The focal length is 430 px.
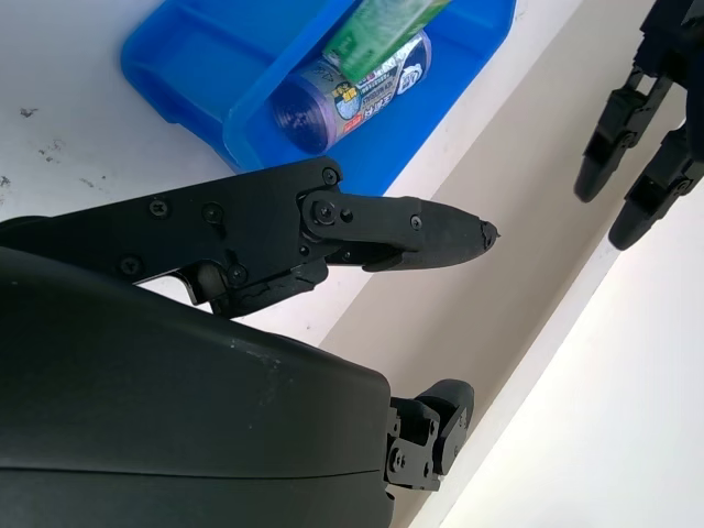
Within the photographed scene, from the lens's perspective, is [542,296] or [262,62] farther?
[542,296]

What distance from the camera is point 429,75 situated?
0.325 metres

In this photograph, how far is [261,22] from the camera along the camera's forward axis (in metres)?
0.169

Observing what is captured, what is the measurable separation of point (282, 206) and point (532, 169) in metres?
0.688

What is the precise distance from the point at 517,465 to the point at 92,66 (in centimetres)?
70.9

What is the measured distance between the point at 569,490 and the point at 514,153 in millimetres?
528

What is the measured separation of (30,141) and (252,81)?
0.305 feet

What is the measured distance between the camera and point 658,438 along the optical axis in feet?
2.120

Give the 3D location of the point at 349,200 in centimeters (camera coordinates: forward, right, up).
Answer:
(9.2, -0.3, 1.4)

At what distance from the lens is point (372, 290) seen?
0.678 m

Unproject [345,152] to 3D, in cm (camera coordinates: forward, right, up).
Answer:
(32.1, -1.1, 8.4)

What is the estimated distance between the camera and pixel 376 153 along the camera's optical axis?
12.67 inches

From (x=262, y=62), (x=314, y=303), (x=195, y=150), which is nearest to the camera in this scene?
(x=262, y=62)

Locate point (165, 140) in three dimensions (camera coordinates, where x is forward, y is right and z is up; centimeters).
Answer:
(22.1, -10.1, 6.4)

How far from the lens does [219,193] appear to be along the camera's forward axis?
78 millimetres

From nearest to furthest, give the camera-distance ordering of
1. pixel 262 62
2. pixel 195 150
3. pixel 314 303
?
pixel 262 62, pixel 195 150, pixel 314 303

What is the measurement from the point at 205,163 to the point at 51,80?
0.309ft

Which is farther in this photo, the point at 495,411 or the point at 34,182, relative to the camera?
the point at 495,411

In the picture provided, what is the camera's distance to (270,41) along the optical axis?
0.542ft

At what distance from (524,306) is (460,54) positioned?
1.526ft

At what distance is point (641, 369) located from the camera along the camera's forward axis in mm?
652

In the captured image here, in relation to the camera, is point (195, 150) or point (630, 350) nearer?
point (195, 150)

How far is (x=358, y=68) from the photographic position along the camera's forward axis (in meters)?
0.247
